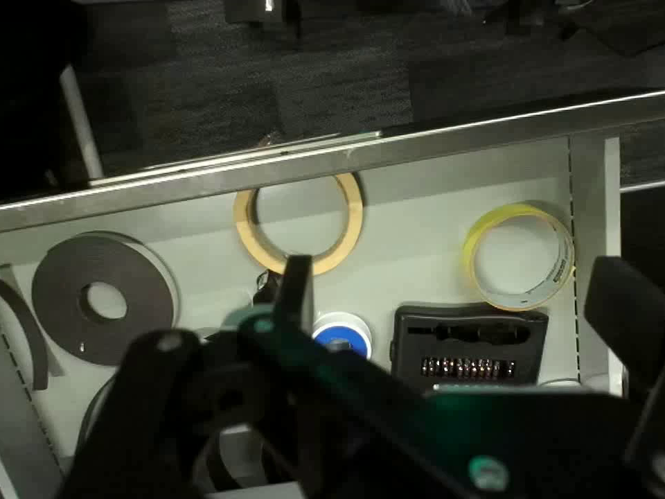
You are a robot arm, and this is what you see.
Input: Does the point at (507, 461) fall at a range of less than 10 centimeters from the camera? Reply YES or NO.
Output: YES
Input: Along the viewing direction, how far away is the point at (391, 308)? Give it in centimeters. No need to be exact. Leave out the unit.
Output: 45
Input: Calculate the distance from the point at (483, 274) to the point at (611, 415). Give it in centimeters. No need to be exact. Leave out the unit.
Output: 35
